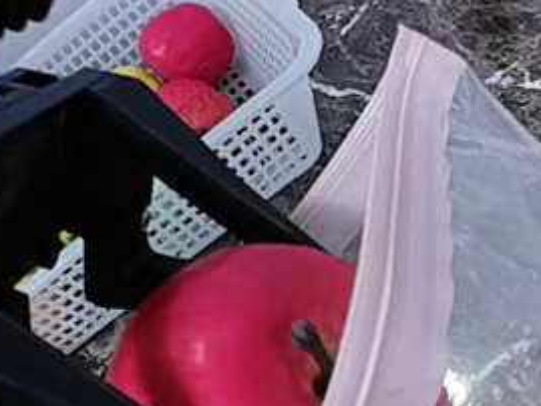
In camera coordinates, the point at (179, 19) has a depth of 53.1 centimetres.
Relative to the camera, the point at (292, 258) sits at a depth of 13.7 centimetres.
The range from the camera to the point at (240, 356) is 11.4 centimetres.
Checking the point at (423, 378) against the point at (131, 69), the one with less depth is the point at (423, 378).
